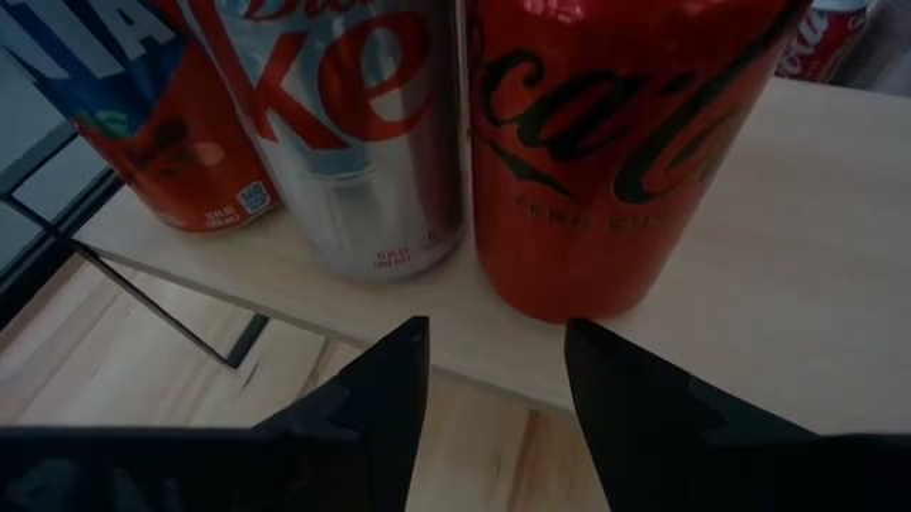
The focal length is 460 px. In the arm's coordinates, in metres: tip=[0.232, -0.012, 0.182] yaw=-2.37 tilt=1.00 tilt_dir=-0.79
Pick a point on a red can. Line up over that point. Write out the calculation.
Red can: pixel (833, 23)
Spot straight below the gripper: (482, 497)
Error right in the image: about 0.239 m
Error up in the image: about 0.260 m
Image right, in the arm's axes = (cos(yaw), sin(yaw)) = (cos(-2.37), sin(-2.37)) = (-0.717, -0.697)
Image up, in the arm's axes = (-sin(yaw), cos(yaw)) = (0.697, -0.717)
Move = error right * image right + error up * image up = 0.239 * (-0.717, -0.697) + 0.260 * (0.697, -0.717) = (0.010, -0.353) m
Goal = tip + move = (0.232, -0.012) + (0.010, -0.353) = (0.242, -0.365) m
Length of the move = sqrt(0.010^2 + (-0.353)^2) = 0.353 m
Lined up before the move (within 0.02 m)? 0.353 >= 0.02, so no
